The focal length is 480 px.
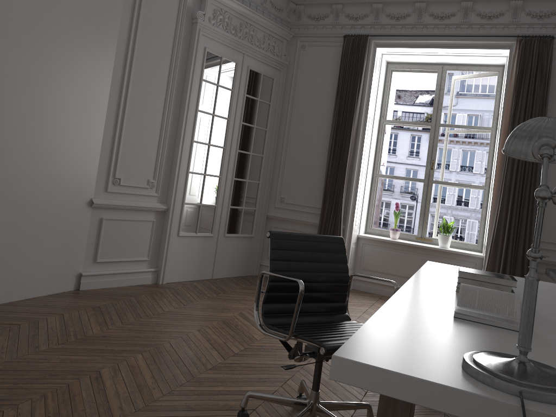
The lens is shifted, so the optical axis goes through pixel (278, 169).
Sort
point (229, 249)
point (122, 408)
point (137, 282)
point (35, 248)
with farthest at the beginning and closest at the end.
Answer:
point (229, 249) → point (137, 282) → point (35, 248) → point (122, 408)

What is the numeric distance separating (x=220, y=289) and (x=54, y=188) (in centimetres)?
200

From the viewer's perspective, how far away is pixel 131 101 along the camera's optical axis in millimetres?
4531

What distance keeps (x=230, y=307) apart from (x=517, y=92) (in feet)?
12.3

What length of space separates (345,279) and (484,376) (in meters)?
1.40

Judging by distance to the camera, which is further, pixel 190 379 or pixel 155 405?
pixel 190 379

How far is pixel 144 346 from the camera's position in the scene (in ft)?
10.2

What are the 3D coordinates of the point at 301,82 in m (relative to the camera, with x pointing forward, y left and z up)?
(6.22, -0.30, 1.13)

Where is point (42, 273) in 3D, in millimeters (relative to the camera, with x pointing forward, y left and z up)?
(3887, 1906, -841)

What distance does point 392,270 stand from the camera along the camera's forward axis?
19.4 ft

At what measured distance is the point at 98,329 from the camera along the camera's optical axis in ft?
10.8

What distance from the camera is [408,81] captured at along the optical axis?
9.16m

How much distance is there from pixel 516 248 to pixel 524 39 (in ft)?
7.34

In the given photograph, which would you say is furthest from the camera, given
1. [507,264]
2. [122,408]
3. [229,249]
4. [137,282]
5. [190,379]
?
[229,249]

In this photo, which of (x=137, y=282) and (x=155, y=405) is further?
(x=137, y=282)

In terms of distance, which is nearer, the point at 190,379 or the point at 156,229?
the point at 190,379

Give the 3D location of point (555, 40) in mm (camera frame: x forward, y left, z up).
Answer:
(5150, -2980, 1385)

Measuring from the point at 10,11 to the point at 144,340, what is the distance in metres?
2.47

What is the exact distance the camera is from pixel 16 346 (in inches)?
111

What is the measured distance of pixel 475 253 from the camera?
5.59m

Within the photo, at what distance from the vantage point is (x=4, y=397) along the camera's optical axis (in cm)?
222

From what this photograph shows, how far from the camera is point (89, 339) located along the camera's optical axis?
3103mm

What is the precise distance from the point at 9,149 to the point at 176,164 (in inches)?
67.2
